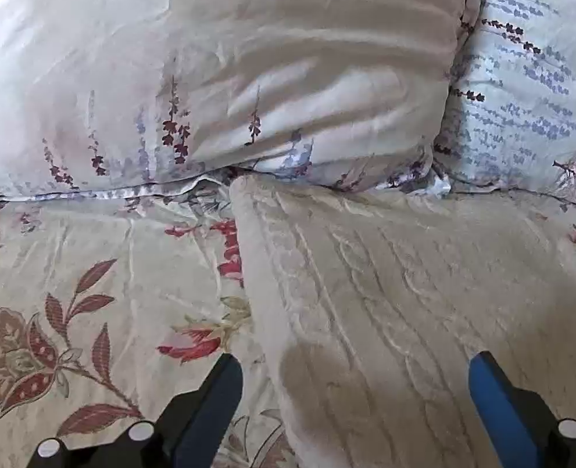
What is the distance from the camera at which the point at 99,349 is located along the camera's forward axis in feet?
0.573

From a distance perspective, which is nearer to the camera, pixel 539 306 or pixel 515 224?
pixel 539 306

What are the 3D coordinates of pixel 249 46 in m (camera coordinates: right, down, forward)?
(-0.030, -0.122, 0.211)

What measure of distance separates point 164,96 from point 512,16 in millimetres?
326

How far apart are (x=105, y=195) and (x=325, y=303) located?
22.2 centimetres

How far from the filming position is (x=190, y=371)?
0.563ft

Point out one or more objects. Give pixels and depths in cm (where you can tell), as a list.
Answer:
- beige plush garment [417,331]: 13.6 cm
- floral bedspread [39,308]

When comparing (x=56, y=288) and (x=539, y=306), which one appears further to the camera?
(x=56, y=288)

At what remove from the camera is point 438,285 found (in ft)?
0.531

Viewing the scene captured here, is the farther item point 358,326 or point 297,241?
point 297,241

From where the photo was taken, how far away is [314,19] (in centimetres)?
21.3

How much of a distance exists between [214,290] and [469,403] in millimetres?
156

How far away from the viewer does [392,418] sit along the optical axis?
108mm

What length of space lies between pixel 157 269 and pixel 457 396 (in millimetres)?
190

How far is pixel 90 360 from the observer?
0.169 meters

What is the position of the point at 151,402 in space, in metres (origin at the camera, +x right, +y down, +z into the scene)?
(-0.072, 0.080, 0.156)

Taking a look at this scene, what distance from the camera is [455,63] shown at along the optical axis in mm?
312

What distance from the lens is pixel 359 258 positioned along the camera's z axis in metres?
0.170
